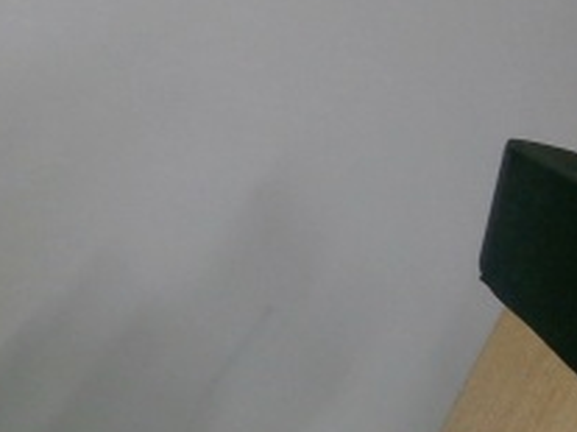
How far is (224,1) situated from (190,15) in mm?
14

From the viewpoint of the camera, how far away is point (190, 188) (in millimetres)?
154

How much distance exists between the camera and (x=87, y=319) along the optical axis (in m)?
0.13

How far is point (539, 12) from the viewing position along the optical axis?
233 mm

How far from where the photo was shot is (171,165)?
0.16m

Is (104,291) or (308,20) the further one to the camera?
(308,20)

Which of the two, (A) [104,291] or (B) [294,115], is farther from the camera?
(B) [294,115]

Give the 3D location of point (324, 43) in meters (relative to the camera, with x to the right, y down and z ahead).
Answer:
(0.011, -0.055, 0.195)

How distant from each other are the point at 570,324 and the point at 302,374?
64 mm

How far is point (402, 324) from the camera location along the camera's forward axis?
153 mm

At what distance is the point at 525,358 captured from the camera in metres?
0.16

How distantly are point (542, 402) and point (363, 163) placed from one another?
7.1cm

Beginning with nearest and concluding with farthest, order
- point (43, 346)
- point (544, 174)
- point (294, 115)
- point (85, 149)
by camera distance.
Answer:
1. point (544, 174)
2. point (43, 346)
3. point (85, 149)
4. point (294, 115)

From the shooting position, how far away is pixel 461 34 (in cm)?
21.5

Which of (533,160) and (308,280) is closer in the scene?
(533,160)

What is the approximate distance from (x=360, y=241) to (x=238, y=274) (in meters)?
0.04

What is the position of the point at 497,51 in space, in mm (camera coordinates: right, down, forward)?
(69, -56, 216)

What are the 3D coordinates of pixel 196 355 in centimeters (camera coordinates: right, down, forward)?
(-2.1, 3.1, 13.4)

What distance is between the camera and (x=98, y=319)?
0.13 metres

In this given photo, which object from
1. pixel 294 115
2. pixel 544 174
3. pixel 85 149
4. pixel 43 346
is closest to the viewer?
pixel 544 174

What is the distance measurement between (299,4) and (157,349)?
0.415ft

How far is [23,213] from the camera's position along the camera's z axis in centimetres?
13.7

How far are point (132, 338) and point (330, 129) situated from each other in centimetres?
8.4
